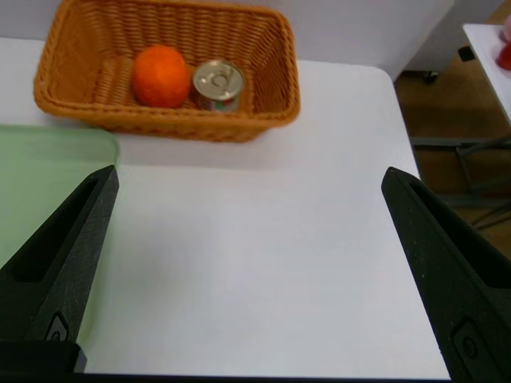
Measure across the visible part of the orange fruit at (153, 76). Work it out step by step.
True span ≈ 7.1 cm
Edges: (132, 76), (190, 76)
Span in pixels = 190 - 132 = 58 px
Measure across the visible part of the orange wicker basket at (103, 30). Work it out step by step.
True span ≈ 29.3 cm
Edges: (41, 58), (297, 78)
Span in pixels = √((297 - 41)² + (78 - 58)²) = 257 px
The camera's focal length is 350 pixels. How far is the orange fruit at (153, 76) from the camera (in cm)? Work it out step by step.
Depth = focal length × true span / span in pixels = 350 × 7.1 / 58 = 42.8 cm
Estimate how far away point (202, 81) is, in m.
0.449
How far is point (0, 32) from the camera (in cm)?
51.7
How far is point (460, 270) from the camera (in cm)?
8.4
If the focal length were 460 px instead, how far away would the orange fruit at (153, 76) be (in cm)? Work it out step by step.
Depth = focal length × true span / span in pixels = 460 × 7.1 / 58 = 56.3 cm
